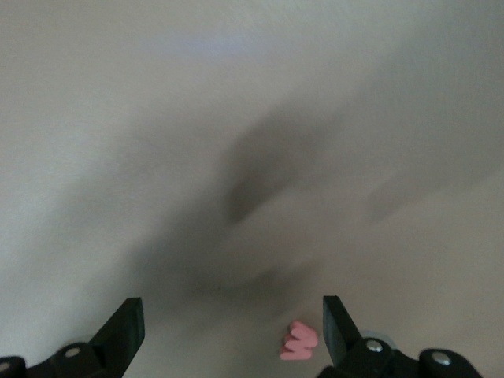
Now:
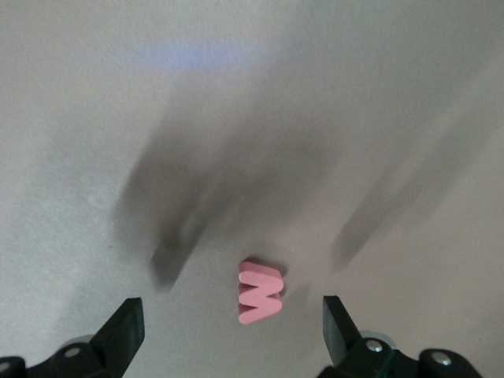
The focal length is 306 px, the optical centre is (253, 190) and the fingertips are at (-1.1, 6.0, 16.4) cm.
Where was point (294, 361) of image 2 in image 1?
out of view
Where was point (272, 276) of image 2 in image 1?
[312, 336]
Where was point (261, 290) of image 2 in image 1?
[302, 343]
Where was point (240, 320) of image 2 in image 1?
[282, 357]
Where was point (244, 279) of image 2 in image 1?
[293, 332]
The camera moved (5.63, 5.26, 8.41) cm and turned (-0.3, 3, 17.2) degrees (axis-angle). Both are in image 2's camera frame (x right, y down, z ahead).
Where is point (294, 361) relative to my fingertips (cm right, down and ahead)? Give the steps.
Same point in image 1: out of view, so can't triangulate
Depth by eye ≈ 19.4 cm
Right of the camera ≈ 2.6 cm
Down from the camera ≈ 11.0 cm
Offset = (right, down, depth) - fingertips = (2.6, 11.0, 19.4) - (-1.1, 6.0, 16.4) = (3.7, 5.0, 3.0) cm
Is that point where the fingertips would close? no
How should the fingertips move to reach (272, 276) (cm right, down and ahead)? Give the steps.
Same point in image 1: (312, 336)
Lens distortion: small
Without the rotation = (312, 336) rotated by (0.3, -3, -17.2) degrees = (335, 311)
Disparity in x = 335 - 272 = 63 px
Pixels from centre = 335 - 253 = 82 px
Depth = (focal length * move right - pixels from centre * move ahead) / disparity = (306 * 5.63 - 82 * 8.41) / 63 = (1722.78 - 689.62) / 63 = 1033.16 / 63 = 16.4 cm
Right of the camera = (x - centre x) * depth / focal length = (272 - 253) * 16.4 / 306 = 1.0 cm
Down from the camera = (y - centre y) * depth / focal length = (276 - 190) * 16.4 / 306 = 4.6 cm
Offset = (right, down, depth) - fingertips = (1.0, 4.6, 16.4) - (-1.1, 6.0, 16.4) = (2.1, -1.4, 0.0) cm
Is that point where the fingertips would close? maybe
